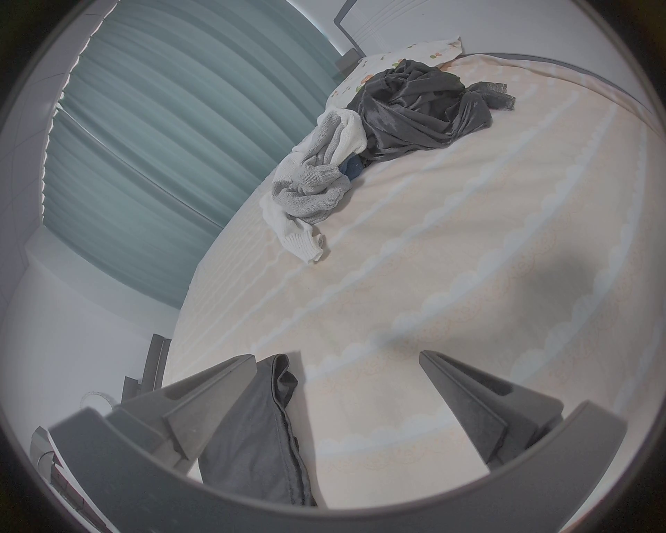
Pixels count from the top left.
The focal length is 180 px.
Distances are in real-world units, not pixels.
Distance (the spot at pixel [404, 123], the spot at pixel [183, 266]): 229.7 centimetres
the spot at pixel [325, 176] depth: 24.5 centimetres
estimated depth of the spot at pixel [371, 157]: 27.3 centimetres
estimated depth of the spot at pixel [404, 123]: 19.2 centimetres
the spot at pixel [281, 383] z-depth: 16.7 centimetres
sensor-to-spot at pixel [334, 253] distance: 24.5 centimetres
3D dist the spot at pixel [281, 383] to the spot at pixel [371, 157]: 34.8 centimetres
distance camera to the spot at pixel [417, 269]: 15.6 centimetres
